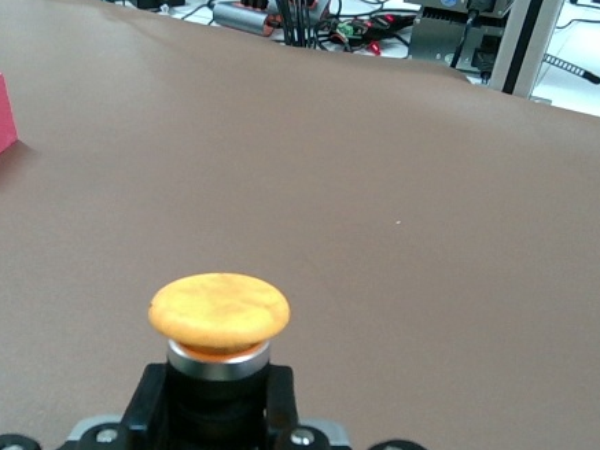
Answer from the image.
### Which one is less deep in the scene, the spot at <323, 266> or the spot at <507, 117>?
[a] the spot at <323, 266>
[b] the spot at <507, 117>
a

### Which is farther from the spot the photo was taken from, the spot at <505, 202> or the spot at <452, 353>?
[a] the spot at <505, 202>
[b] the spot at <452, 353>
a

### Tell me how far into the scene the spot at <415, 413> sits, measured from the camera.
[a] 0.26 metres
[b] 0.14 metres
a

